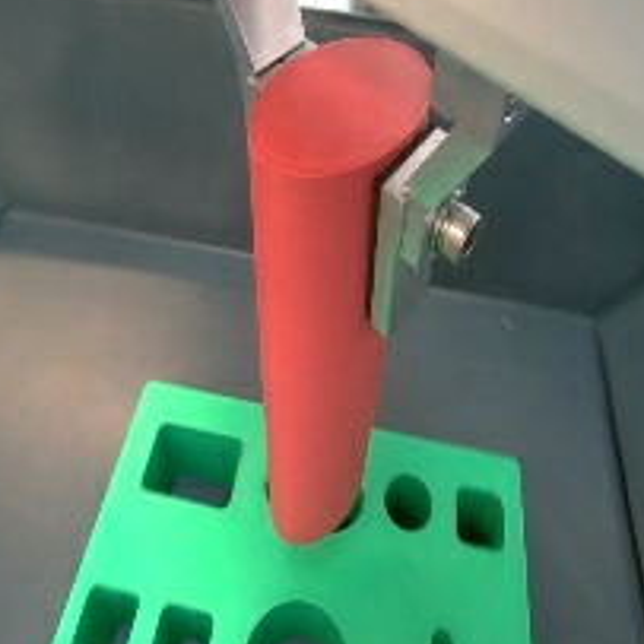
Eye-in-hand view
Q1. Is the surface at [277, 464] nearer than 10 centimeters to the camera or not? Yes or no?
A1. No.

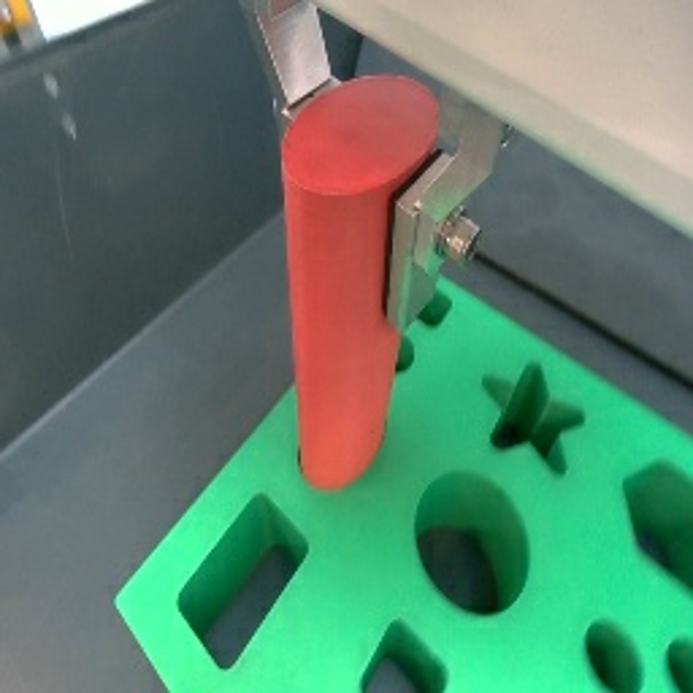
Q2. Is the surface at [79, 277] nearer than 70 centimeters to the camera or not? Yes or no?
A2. Yes.

